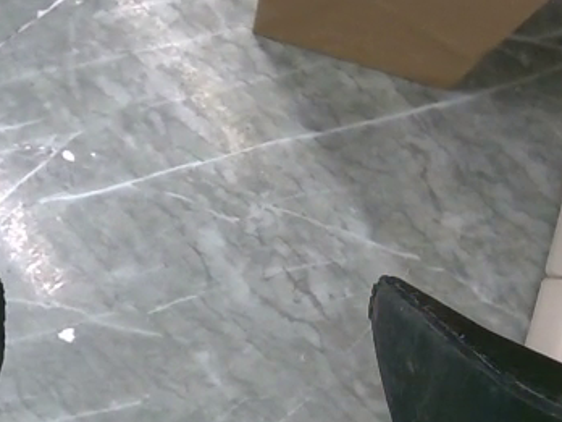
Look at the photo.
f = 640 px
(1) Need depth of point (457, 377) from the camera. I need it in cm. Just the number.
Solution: 10.2
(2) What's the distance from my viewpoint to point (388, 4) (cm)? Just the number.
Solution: 30.5
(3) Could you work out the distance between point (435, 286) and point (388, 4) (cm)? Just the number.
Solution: 16.1
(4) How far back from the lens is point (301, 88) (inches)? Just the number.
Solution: 15.1
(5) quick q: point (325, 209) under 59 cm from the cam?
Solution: yes
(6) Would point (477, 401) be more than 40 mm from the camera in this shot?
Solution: yes
